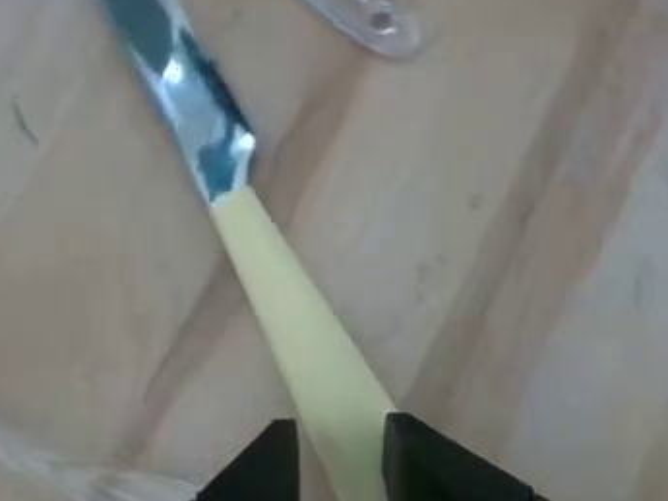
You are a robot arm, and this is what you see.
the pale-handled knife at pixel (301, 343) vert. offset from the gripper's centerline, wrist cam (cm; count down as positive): -1.9
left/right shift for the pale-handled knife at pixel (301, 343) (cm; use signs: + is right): -0.6
